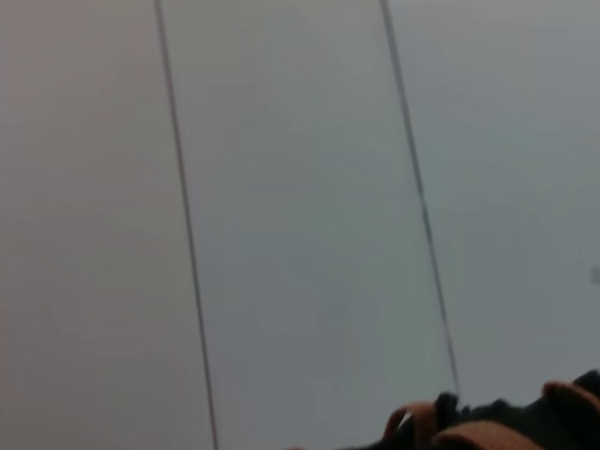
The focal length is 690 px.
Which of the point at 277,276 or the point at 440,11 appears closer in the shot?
the point at 277,276

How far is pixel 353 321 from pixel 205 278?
215 mm

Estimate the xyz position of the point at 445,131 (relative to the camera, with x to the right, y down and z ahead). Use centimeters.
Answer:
(20.7, -13.3, 98.9)

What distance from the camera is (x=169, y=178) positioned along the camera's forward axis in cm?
66.4

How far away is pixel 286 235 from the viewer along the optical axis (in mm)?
768

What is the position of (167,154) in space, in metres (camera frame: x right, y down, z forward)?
(-0.127, -0.068, 0.670)

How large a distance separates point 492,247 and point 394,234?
0.438ft

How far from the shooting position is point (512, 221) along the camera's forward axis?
0.91 m

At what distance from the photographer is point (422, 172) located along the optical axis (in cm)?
100.5

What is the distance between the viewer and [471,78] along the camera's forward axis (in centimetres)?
97.0

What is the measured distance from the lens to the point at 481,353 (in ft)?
3.00

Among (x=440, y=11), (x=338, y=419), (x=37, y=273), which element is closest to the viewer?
(x=37, y=273)

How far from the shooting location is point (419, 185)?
1003 mm

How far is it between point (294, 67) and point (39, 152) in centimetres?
37.7

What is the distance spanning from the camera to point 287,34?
34.08 inches

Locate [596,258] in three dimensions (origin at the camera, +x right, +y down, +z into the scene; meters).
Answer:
(0.358, 0.040, 0.840)

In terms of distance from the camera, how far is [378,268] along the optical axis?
0.87m

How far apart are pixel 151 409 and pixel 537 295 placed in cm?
52.3

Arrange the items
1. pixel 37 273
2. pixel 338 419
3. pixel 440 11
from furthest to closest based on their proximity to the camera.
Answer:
1. pixel 440 11
2. pixel 338 419
3. pixel 37 273

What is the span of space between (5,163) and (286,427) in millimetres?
356

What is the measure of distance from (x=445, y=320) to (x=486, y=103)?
30.3 centimetres

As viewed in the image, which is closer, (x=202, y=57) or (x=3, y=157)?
(x=3, y=157)

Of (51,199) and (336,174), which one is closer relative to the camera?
(51,199)
